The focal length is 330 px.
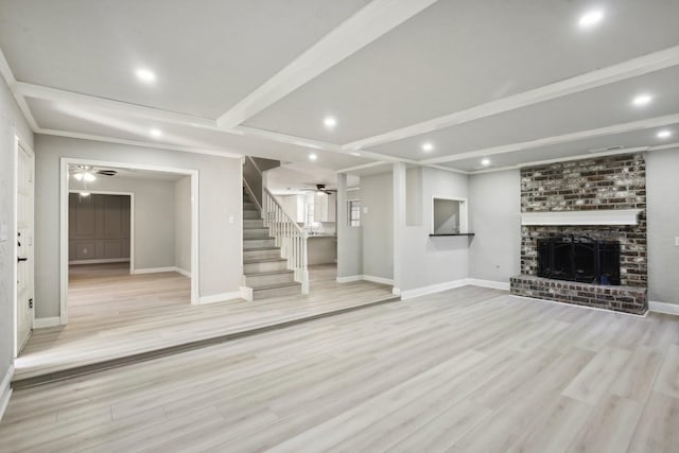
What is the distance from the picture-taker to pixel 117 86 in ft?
9.19

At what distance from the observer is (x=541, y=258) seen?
5.94 meters

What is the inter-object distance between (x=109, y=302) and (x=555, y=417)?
5.96 meters

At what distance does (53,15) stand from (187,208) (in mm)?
6322

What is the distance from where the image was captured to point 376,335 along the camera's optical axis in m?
3.86

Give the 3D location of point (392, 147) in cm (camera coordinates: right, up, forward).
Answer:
(80, 119, 493)

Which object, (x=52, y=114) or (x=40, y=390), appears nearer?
(x=40, y=390)

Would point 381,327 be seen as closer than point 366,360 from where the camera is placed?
No

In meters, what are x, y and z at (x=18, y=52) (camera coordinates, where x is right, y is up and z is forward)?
(-2.22, 1.20, 2.25)

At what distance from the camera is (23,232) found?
138 inches

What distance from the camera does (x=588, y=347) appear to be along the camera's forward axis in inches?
138

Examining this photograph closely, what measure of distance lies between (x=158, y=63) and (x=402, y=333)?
3602 millimetres

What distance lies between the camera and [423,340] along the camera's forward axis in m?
3.71

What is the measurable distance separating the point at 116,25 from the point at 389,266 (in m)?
5.79

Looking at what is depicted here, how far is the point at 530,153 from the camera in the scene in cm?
516

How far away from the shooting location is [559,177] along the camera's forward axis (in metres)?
5.76

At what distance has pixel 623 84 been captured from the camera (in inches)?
106

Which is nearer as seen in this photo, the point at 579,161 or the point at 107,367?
the point at 107,367

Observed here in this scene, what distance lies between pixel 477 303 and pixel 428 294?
931 mm

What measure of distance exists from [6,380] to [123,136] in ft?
9.60

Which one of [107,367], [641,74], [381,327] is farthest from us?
[381,327]

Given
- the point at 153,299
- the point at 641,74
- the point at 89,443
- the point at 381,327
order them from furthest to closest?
the point at 153,299 > the point at 381,327 > the point at 641,74 > the point at 89,443

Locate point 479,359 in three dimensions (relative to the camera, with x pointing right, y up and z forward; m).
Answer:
(1.37, -1.30, 3.19)
